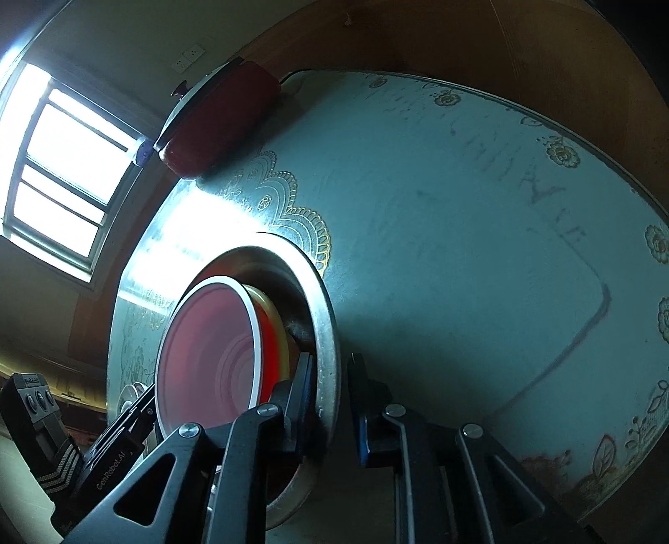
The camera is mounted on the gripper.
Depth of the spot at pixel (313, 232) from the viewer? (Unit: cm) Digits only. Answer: 20.9
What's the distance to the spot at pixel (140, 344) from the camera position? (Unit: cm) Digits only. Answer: 38.1
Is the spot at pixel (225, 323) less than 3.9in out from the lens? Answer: No
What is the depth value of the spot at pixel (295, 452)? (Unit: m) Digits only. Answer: 0.066
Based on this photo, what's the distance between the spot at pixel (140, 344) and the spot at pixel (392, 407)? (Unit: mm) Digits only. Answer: 487
